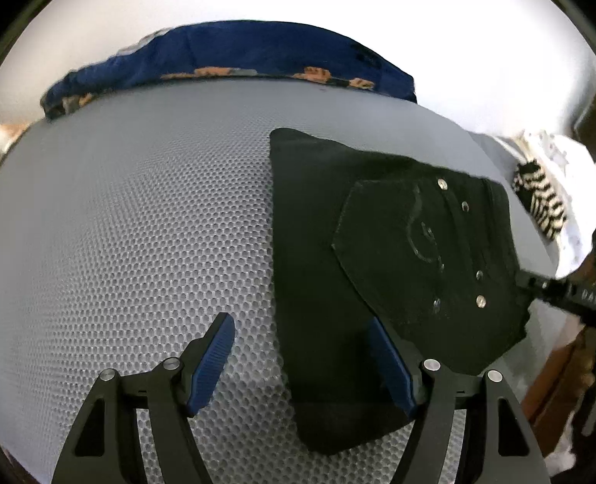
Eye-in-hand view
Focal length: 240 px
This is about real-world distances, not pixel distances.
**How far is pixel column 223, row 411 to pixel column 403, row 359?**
102mm.

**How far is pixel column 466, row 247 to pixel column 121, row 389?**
237mm.

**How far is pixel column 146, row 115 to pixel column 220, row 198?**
216mm.

